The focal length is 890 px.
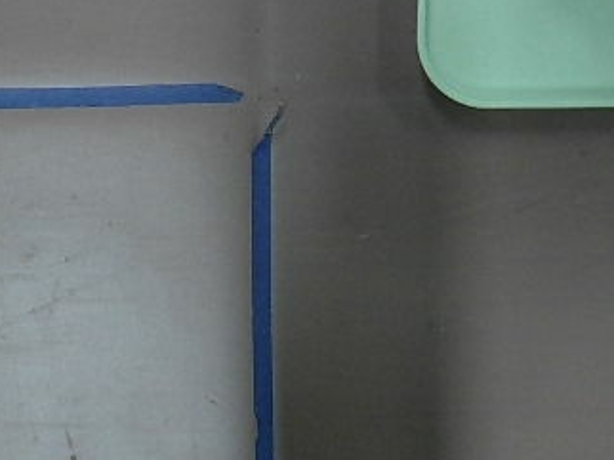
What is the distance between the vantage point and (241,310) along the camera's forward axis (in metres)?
0.466

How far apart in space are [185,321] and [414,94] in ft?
0.541

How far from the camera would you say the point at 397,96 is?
1.502ft

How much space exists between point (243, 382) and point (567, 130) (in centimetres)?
21.0

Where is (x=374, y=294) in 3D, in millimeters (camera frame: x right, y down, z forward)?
(35, 34, 470)

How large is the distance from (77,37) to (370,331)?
0.213 meters

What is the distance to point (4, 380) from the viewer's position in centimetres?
46.2

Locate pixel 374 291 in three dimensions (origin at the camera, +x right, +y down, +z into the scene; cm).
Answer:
(3.5, 3.2, 46.9)

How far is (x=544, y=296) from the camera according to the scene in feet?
1.560

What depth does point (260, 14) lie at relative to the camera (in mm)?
448

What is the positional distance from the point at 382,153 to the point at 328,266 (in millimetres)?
64

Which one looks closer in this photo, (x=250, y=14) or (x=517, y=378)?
(x=250, y=14)

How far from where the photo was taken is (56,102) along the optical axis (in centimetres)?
44.6

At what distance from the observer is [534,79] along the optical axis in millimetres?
462

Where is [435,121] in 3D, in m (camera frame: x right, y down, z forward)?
(0.064, -0.055, 0.461)

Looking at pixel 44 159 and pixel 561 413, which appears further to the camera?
pixel 561 413

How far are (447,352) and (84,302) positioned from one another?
0.192m

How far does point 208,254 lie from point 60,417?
120mm

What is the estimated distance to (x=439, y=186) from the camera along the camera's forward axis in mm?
465

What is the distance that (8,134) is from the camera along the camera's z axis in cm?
44.6
